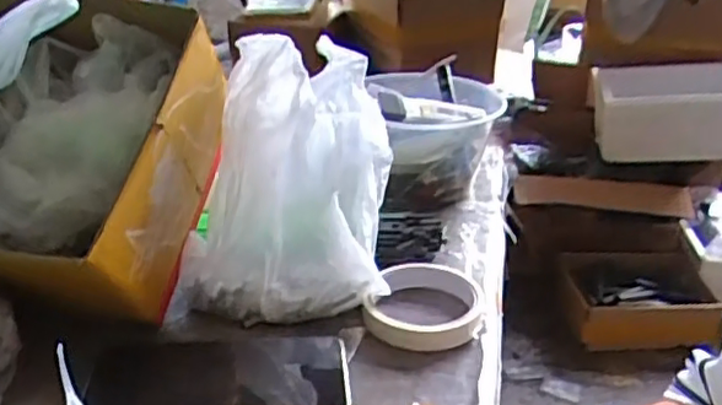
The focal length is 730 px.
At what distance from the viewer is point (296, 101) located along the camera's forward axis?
52.4cm

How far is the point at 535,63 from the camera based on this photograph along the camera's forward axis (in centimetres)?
201.2

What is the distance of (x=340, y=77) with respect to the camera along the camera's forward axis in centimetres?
57.8

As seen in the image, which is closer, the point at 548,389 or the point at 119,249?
the point at 119,249

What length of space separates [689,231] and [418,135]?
1.282m

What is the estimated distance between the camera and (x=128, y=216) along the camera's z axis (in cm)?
45.1

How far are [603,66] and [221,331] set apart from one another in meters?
1.358

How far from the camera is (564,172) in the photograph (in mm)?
1732

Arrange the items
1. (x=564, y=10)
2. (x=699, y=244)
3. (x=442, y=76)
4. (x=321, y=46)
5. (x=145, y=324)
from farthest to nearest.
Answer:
(x=564, y=10) > (x=699, y=244) > (x=442, y=76) > (x=321, y=46) > (x=145, y=324)

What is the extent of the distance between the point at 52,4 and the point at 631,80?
1.346m

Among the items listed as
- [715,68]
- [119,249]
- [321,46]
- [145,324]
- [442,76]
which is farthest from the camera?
[715,68]

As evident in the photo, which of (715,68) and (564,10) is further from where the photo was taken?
(564,10)

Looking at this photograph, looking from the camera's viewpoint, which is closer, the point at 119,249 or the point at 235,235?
the point at 119,249

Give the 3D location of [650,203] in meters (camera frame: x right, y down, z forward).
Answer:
(0.658, 0.001, 1.669)

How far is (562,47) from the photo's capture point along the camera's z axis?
6.672 ft

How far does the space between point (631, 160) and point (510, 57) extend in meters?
0.496

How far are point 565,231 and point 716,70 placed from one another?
478 millimetres

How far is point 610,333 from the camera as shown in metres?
1.612

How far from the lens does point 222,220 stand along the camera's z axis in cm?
53.4

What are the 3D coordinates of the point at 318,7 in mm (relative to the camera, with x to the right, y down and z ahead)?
(-105, -481, 1811)

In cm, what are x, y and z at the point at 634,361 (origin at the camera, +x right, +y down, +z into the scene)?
(59.6, 34.7, 159.9)

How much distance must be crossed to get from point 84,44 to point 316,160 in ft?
0.626

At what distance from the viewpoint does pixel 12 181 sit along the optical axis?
48.5 cm
